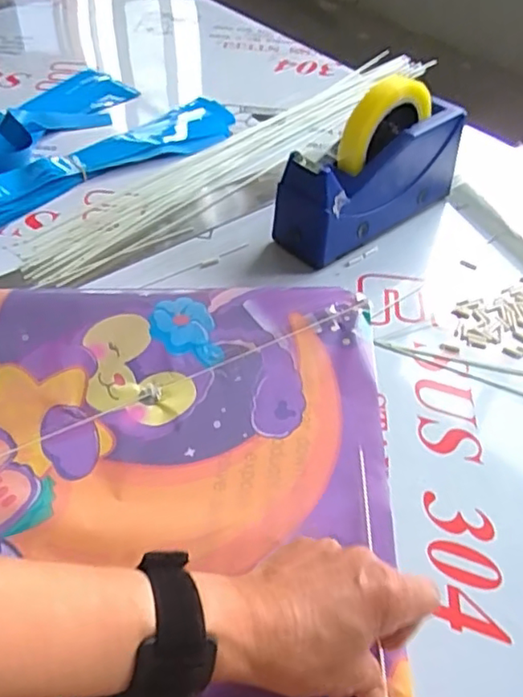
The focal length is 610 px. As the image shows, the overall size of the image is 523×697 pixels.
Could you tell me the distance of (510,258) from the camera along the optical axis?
607mm

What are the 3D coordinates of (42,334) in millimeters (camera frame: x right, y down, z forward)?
(-179, -11, 495)

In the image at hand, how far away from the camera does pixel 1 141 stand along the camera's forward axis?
28.03 inches

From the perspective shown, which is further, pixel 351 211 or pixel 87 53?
pixel 87 53

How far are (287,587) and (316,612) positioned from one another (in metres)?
0.018

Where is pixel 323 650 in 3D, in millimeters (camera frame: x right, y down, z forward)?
(28, 139, 273)

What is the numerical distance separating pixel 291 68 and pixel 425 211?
0.392 m

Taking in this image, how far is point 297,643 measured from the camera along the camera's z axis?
0.269 meters

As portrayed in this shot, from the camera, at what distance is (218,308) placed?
52.1 cm

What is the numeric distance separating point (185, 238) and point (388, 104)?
0.230 m

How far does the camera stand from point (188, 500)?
41.3 cm

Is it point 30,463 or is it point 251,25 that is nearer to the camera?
point 30,463

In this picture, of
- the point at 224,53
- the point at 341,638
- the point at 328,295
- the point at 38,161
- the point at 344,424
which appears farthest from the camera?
the point at 224,53

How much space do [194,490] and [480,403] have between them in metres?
0.233

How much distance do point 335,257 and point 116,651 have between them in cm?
43.4

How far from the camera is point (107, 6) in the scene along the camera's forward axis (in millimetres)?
1210

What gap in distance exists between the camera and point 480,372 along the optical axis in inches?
19.73

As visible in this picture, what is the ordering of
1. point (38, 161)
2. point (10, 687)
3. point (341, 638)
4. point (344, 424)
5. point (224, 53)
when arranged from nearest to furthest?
point (10, 687)
point (341, 638)
point (344, 424)
point (38, 161)
point (224, 53)

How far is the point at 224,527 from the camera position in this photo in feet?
1.303

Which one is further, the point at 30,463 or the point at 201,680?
the point at 30,463

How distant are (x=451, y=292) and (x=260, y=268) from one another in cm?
18.1

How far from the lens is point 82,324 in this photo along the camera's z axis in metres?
0.500

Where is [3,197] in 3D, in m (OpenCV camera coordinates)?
(-0.272, -0.159, 0.645)
